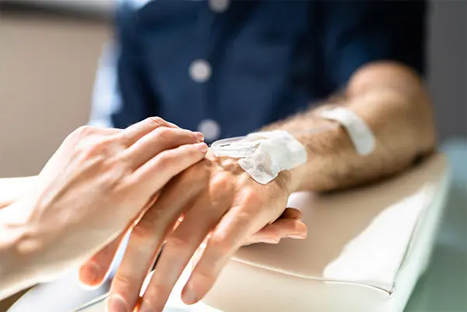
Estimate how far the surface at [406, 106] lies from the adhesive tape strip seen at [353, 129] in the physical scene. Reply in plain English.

In the real scene, the adhesive tape strip seen at [353, 129] and the surface at [406, 106] are separated by 12.8 centimetres, point to point.

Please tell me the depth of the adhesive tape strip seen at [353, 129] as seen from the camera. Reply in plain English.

The camera depth at the adhesive tape strip seen at [353, 129] is 79.5 centimetres.

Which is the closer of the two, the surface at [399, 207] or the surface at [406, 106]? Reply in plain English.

Weighing the surface at [399, 207] against the surface at [406, 106] for camera distance, the nearer is the surface at [399, 207].

